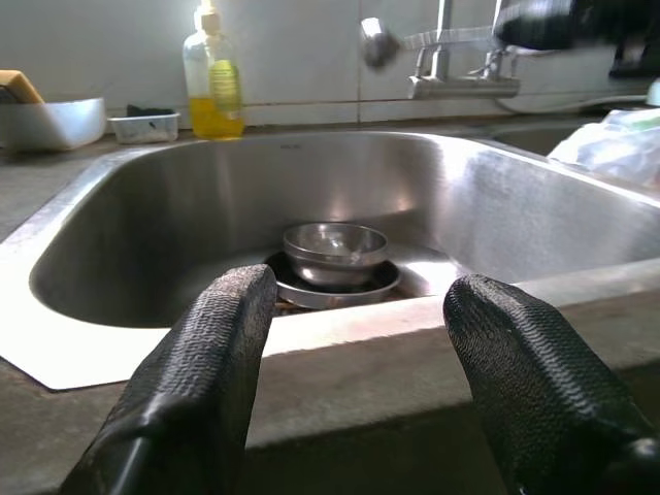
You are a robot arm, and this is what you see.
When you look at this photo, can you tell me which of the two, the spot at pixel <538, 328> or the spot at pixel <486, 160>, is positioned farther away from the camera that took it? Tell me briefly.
The spot at pixel <486, 160>, by depth.
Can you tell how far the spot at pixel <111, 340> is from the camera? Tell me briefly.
6.3 inches, roughly.
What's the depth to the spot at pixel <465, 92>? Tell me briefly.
22.2 inches from the camera.
